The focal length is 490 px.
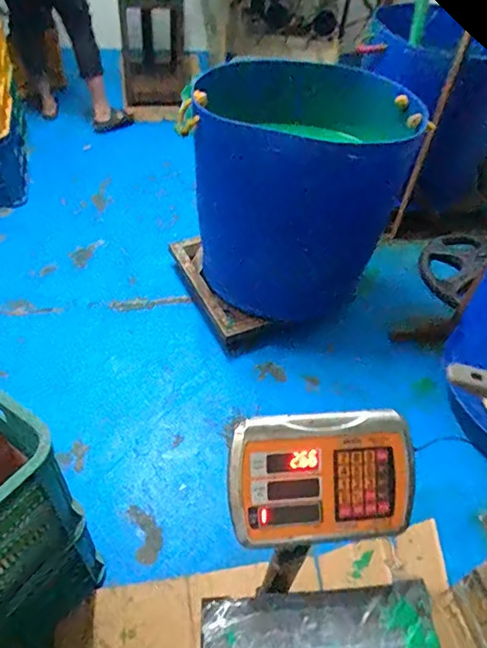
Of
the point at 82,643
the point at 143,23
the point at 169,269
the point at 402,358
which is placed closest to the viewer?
the point at 82,643

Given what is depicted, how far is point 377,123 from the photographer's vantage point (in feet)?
5.205

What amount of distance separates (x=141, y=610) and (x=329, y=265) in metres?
1.056

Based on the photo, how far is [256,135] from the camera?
1.295 meters

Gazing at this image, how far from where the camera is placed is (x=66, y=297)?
1738 millimetres

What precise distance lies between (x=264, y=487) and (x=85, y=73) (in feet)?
7.990

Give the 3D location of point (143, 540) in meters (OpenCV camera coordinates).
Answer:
(-0.245, 0.531, 1.203)

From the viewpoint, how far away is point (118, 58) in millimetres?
2573

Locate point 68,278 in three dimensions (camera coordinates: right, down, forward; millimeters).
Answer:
(-641, -169, 1801)

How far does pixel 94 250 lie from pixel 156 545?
1148mm

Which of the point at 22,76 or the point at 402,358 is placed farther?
the point at 22,76

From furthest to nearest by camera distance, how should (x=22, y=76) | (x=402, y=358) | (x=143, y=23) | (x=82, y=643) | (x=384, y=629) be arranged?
(x=143, y=23) → (x=22, y=76) → (x=402, y=358) → (x=82, y=643) → (x=384, y=629)

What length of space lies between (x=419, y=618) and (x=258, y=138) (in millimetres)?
1110

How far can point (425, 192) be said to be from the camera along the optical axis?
194.5 cm

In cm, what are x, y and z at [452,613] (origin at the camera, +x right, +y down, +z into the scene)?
(40.3, 55.8, 94.7)

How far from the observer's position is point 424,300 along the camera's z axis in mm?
2135

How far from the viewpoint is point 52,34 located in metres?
2.350

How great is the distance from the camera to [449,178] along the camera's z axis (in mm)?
1902

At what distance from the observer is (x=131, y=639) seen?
1048 millimetres

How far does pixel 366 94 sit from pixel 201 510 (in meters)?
1.331

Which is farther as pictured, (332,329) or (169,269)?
(169,269)

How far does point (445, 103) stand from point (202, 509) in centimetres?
152.5

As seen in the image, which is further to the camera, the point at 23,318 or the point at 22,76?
the point at 22,76
